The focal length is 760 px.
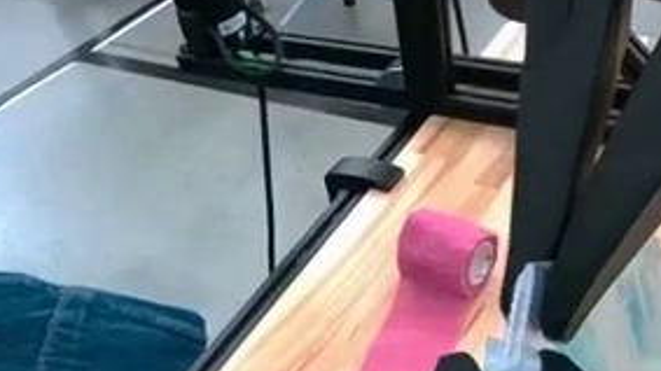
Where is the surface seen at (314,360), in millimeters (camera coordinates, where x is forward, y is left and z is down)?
(473, 10, 110)

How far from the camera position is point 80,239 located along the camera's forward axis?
6.125 ft

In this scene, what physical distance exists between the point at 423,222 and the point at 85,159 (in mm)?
1818

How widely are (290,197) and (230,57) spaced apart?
1086 mm

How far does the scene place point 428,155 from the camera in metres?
0.635

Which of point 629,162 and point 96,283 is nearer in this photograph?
point 629,162

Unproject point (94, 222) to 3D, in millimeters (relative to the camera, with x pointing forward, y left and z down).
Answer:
(1909, 560, 95)

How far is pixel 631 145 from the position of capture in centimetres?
10.3

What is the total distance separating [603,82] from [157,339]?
19.81 inches

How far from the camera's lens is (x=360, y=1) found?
8.951ft

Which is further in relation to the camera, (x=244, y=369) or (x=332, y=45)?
(x=332, y=45)

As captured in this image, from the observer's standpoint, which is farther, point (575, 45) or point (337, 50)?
point (337, 50)

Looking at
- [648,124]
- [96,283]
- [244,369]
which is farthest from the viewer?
[96,283]

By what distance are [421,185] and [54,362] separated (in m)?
0.293

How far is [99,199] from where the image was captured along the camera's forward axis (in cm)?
199.0

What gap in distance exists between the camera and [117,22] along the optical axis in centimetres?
283.9

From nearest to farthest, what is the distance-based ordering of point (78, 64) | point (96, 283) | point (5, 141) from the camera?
point (96, 283) → point (5, 141) → point (78, 64)

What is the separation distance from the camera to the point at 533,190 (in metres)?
0.109

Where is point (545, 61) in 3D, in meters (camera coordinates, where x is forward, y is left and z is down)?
(0.110, -0.032, -0.018)

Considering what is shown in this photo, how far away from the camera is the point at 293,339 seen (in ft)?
1.614

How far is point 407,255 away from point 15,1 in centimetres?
304.6

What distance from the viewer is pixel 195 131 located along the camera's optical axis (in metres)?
2.177

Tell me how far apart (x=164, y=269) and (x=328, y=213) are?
1191 millimetres
